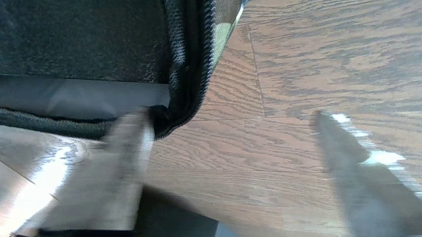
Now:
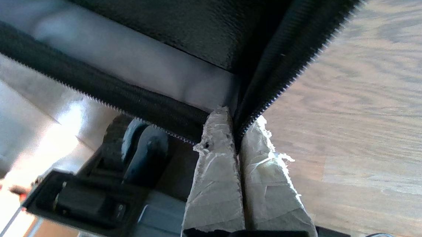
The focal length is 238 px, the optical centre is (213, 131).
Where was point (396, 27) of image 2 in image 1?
[297, 110]
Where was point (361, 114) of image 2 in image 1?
[296, 171]
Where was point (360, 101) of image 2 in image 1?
[292, 162]
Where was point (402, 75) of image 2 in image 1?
[316, 143]
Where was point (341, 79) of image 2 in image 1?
[270, 146]
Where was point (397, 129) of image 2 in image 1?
[329, 183]
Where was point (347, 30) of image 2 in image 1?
[262, 111]
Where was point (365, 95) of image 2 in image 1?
[294, 157]
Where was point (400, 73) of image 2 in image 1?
[313, 141]
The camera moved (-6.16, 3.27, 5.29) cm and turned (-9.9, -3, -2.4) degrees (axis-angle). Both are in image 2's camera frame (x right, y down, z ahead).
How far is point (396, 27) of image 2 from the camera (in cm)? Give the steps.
Same point in image 1: (297, 110)
Lens distortion: too large to triangulate
Estimated depth: about 24.1 cm
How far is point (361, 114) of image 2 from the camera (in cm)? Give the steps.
Same point in image 1: (296, 171)
Lens distortion: small
With the camera's turn undone = (296, 171) rotated by (9.9, 3, 2.4) degrees = (308, 134)
Shift in x = 308 - 361 = -53 px
Pixels from centre = 308 - 213 = 95 px
Depth = (focal length * move right - pixels from centre * move ahead) / shift = (238 * (-6.16) - 95 * 5.29) / (-53) = (-1466.08 - 502.55) / (-53) = -1968.63 / (-53) = 37.1 cm
